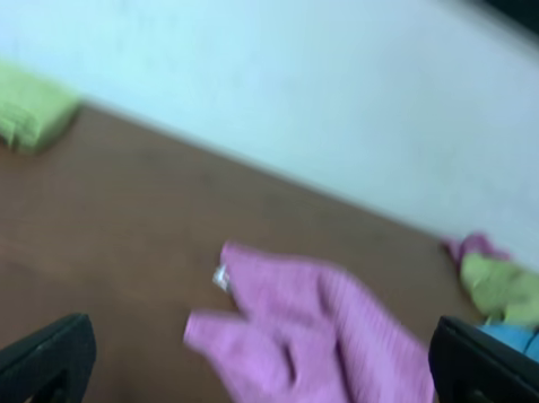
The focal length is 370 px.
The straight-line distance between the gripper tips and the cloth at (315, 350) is 0.277 metres.
